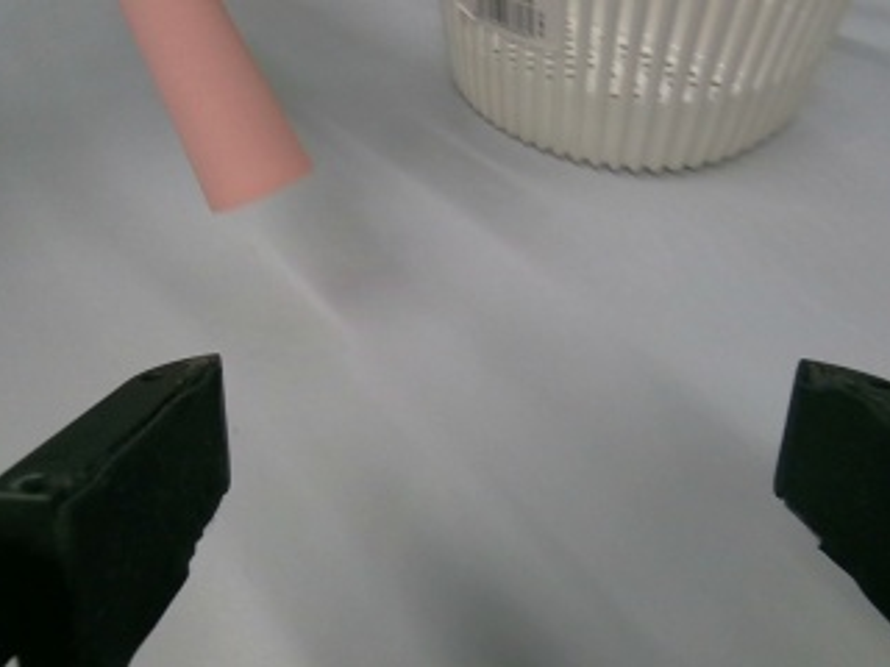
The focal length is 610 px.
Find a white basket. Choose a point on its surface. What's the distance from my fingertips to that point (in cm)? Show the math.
Where the fingertips would meet: at (489, 368), depth ~ 11.2 cm
White basket: at (635, 84), depth ~ 19.2 cm
Forward = object depth - fingertip depth = 19.2 - 11.2 = 8.0 cm
Right of the fingertips ~ 5.3 cm
Down from the fingertips ~ -8.6 cm
Straight-line distance = sqrt(forward**2 + right**2 + down**2) = sqrt(8.0**2 + 5.3**2 + (-8.6)**2) = 12.9 cm
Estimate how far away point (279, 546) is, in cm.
14.9
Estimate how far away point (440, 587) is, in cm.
14.0
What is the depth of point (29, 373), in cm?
19.1
